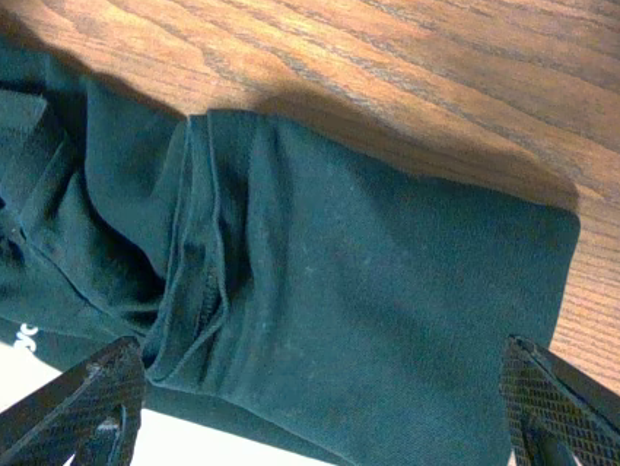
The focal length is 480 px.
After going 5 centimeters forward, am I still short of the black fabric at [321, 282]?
yes

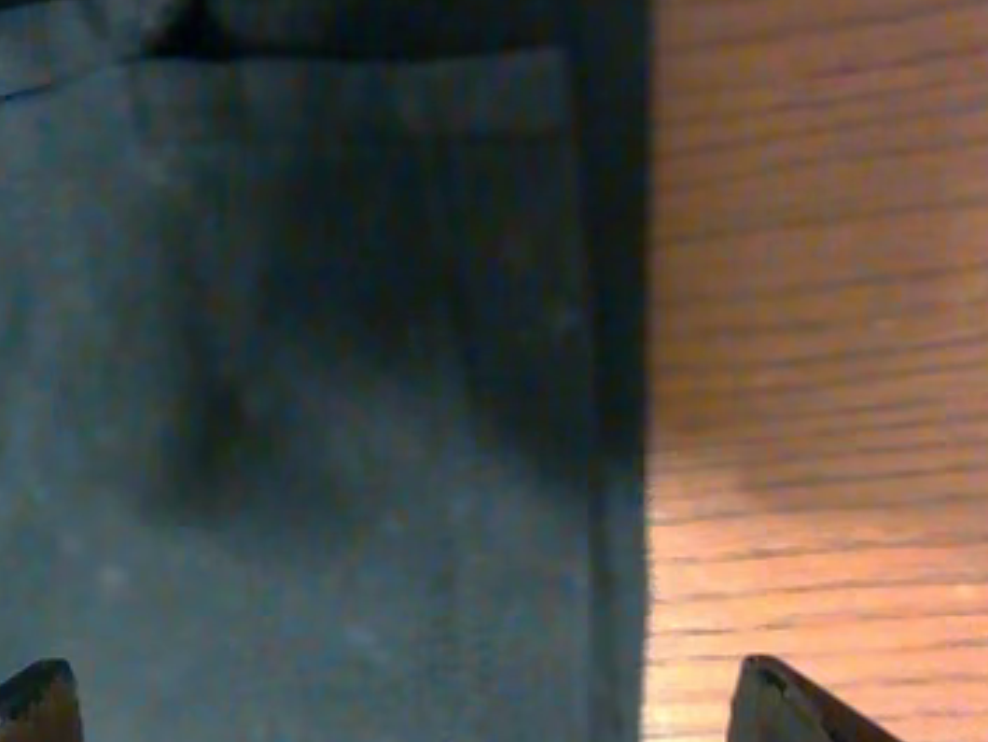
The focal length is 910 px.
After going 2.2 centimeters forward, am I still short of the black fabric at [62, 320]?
yes

